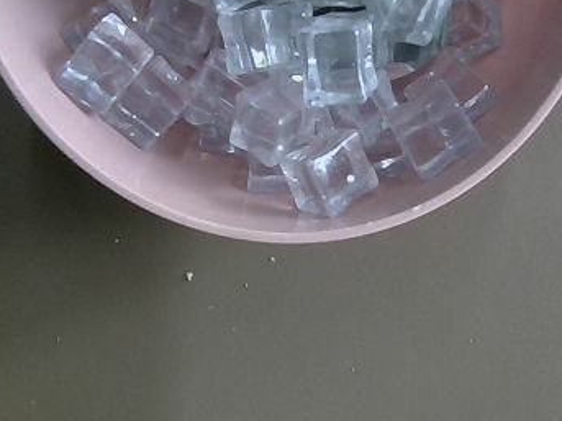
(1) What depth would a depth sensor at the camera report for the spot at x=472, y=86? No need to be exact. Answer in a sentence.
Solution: I'd estimate 10in.
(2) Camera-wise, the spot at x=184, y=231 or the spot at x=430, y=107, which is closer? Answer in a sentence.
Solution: The closer one is the spot at x=430, y=107.
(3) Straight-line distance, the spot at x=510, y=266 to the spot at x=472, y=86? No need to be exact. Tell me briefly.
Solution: Best guess: 4in.
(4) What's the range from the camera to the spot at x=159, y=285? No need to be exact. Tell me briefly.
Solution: Around 13in.
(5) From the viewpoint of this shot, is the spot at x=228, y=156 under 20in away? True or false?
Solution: True
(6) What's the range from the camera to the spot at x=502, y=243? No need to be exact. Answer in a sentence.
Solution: The depth is 13in.
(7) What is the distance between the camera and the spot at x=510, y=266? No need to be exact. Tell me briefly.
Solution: Looks like 13in.
